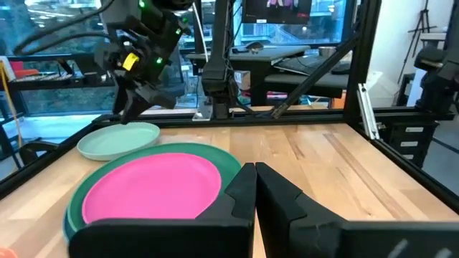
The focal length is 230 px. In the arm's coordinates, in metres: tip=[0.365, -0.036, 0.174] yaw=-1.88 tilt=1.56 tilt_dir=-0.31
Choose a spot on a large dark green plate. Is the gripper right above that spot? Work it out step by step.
Large dark green plate: at (224, 160)
Spot straight below the gripper: below the image
Offset right in the image ≈ -0.027 m
Offset up in the image ≈ 0.277 m
Image right, in the arm's axes = (cos(yaw), sin(yaw)) = (cos(-1.88), sin(-1.88)) = (-0.304, -0.953)
Image up, in the arm's axes = (-sin(yaw), cos(yaw)) = (0.953, -0.304)
Move = offset right * image right + offset up * image up = -0.027 * (-0.304, -0.953) + 0.277 * (0.953, -0.304) = (0.272, -0.058) m
Target = tip + move = (0.365, -0.036) + (0.272, -0.058) = (0.637, -0.094) m
Length of the move = sqrt(0.272^2 + (-0.058)^2) = 0.278 m
Lined up (within 0.02 m)? 0.278 >= 0.02, so no
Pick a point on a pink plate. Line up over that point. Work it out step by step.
Pink plate: at (165, 185)
Spot straight below the gripper: below the image
Offset right in the image ≈ -0.121 m
Offset up in the image ≈ 0.228 m
Image right, in the arm's axes = (cos(yaw), sin(yaw)) = (cos(-1.88), sin(-1.88)) = (-0.304, -0.953)
Image up, in the arm's axes = (-sin(yaw), cos(yaw)) = (0.953, -0.304)
Move = offset right * image right + offset up * image up = -0.121 * (-0.304, -0.953) + 0.228 * (0.953, -0.304) = (0.254, 0.046) m
Target = tip + move = (0.365, -0.036) + (0.254, 0.046) = (0.619, 0.010) m
Length of the move = sqrt(0.254^2 + 0.046^2) = 0.258 m
Lined up already (within 0.02 m)? 0.258 >= 0.02, so no
